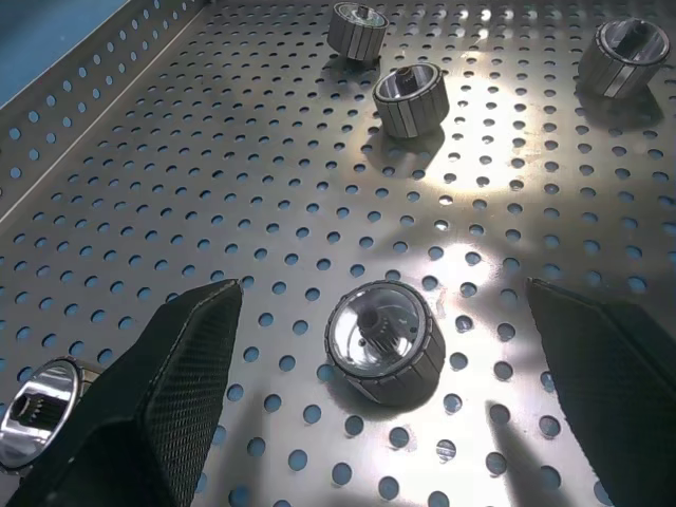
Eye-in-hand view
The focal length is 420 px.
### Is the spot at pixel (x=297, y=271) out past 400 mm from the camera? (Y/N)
N

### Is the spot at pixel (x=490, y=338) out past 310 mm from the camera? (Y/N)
N

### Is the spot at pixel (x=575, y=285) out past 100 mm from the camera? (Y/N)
Y

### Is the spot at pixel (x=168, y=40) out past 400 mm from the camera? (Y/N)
N

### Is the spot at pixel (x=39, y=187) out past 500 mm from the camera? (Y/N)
N

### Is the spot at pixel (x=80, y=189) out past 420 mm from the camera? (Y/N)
N

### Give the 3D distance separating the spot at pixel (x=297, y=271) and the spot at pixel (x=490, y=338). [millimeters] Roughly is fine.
Approximately 82 mm

